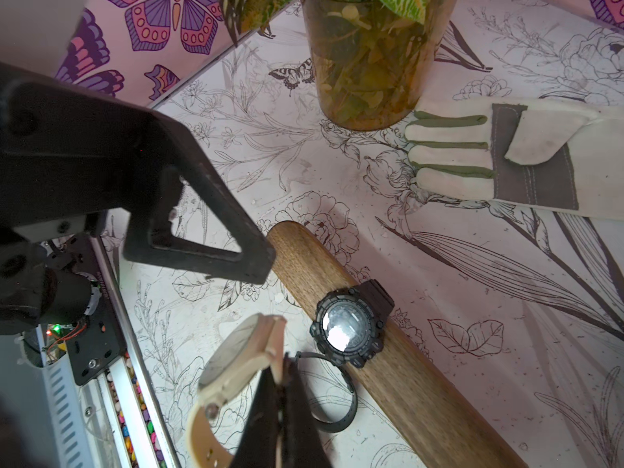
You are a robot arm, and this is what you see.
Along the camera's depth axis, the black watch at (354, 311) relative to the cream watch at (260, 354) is farther.
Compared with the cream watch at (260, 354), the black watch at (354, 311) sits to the right in the photo.
